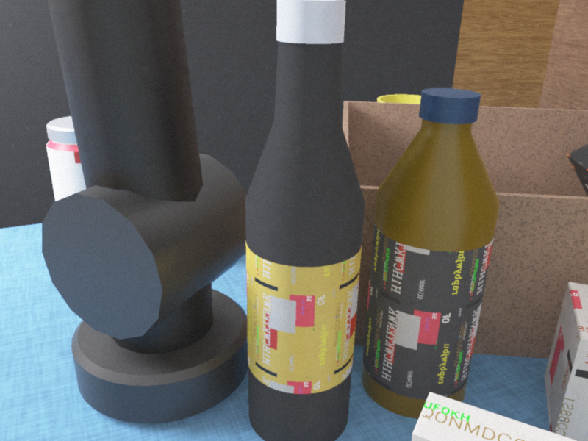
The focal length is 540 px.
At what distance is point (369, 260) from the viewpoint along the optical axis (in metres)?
0.36

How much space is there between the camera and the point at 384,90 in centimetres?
107.0

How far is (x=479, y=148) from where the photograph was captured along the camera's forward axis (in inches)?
24.44

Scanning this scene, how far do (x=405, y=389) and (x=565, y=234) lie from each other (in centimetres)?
14.3

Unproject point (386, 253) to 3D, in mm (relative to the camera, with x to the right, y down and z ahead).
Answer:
(51, 18, 297)

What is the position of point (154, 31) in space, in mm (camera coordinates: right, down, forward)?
(-68, -92, 262)

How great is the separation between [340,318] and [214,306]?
12.4 centimetres

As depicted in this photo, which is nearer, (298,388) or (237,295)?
(298,388)

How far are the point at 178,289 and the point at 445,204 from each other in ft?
0.48

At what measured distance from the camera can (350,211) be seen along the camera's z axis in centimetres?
25.2

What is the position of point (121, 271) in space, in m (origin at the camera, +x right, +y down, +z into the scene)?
(-0.089, 0.026, 0.279)

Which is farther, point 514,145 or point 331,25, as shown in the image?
point 514,145

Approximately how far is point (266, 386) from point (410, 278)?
97 millimetres

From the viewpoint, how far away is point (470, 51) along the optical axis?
267.7cm

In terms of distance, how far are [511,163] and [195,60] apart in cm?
54.1

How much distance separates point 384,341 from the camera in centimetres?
31.5

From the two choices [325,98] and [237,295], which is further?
[237,295]

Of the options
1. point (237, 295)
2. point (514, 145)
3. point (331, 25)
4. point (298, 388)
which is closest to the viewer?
point (331, 25)

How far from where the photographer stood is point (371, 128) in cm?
62.3

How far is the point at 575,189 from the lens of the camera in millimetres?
629

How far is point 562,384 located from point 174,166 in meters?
0.25

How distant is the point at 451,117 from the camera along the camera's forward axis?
0.27 meters

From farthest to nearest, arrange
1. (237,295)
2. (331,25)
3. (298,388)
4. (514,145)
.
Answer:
(514,145), (237,295), (298,388), (331,25)
